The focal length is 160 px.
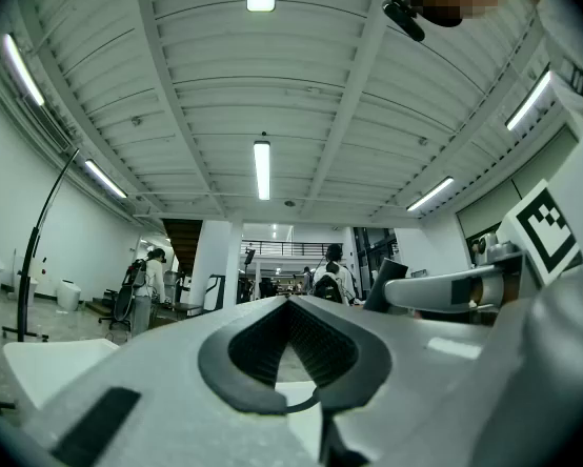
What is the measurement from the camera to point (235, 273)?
3052mm

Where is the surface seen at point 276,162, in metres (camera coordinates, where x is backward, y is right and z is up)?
(-2.243, -0.224, 1.071)

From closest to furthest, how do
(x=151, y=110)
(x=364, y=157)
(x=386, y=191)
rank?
(x=151, y=110) → (x=364, y=157) → (x=386, y=191)

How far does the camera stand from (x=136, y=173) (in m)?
2.114

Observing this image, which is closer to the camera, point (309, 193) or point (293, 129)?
point (293, 129)

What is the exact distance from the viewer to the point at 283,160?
2.200 m

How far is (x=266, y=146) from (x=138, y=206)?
402.8cm

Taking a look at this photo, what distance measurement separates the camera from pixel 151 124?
1360 millimetres

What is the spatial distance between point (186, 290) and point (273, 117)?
417.7 centimetres

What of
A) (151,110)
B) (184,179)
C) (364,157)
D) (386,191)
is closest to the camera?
(151,110)

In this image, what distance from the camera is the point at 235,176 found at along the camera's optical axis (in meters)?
2.491

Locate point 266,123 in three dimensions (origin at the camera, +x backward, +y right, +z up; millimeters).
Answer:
(-1618, -283, 1304)

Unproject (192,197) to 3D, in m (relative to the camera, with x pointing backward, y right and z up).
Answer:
(-3.028, -2.160, 0.769)

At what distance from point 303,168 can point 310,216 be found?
4.948 feet

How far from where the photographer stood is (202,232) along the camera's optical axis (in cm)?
344.6

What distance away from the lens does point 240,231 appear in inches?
133.44

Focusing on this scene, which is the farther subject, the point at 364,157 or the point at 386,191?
the point at 386,191

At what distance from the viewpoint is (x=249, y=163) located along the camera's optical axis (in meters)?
2.242

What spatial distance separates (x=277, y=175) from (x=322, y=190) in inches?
37.40

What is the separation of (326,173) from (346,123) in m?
0.832

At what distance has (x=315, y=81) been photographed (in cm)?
115.8

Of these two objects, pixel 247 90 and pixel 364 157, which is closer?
pixel 247 90

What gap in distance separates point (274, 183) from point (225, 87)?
5.586 feet
